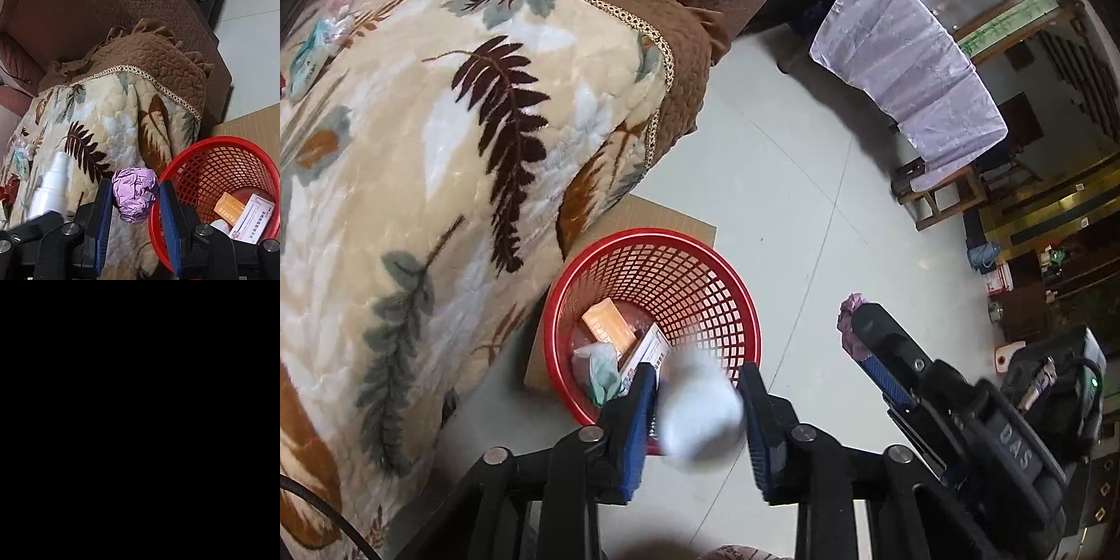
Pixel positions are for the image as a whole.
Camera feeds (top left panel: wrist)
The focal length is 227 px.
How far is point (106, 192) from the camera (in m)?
0.11
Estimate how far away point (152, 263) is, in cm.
40.8
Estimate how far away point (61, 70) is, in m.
0.67
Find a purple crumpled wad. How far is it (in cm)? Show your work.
Pixel: (134, 197)
Endpoints: (134, 167), (137, 223)
Size in the image = sqrt((137 - 134)^2 + (223 - 167)^2) = 56 px
Actual size: about 3.0 cm
Distance = focal length * actual size / size in the image = 227 * 3.0 / 56 = 12.2 cm
